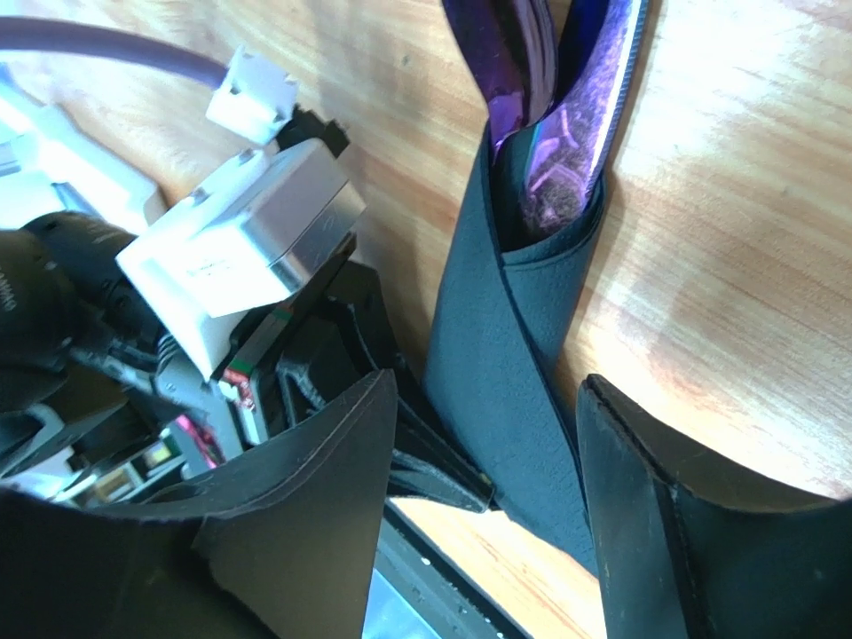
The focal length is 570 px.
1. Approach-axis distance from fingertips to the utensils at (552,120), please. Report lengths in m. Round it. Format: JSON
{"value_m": 0.04}
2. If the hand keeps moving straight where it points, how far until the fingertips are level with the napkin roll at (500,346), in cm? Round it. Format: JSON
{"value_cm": 3}
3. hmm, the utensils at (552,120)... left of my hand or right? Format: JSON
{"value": "right"}
